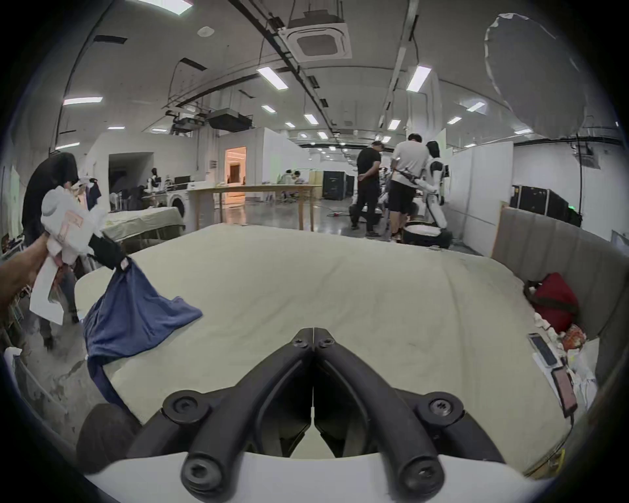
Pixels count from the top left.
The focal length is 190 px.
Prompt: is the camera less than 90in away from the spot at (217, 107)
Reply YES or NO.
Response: NO

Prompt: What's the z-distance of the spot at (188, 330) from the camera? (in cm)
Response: 32.5cm

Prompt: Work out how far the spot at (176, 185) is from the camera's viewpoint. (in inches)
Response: 85.3in

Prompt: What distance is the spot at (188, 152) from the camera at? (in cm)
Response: 573.7cm

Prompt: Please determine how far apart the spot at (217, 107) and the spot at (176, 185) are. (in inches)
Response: 244.5in

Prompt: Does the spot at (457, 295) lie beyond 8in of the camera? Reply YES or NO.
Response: YES

